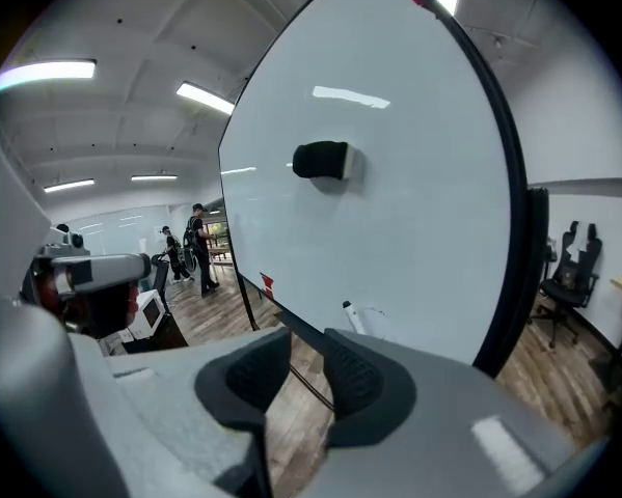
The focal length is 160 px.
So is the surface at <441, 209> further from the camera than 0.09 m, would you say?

Yes

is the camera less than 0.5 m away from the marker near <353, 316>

Yes

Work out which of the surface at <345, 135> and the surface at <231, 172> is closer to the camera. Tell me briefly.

Looks like the surface at <345, 135>.

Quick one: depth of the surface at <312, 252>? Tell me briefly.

That's 0.35 m.

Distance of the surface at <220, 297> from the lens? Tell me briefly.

Its depth is about 2.64 m.

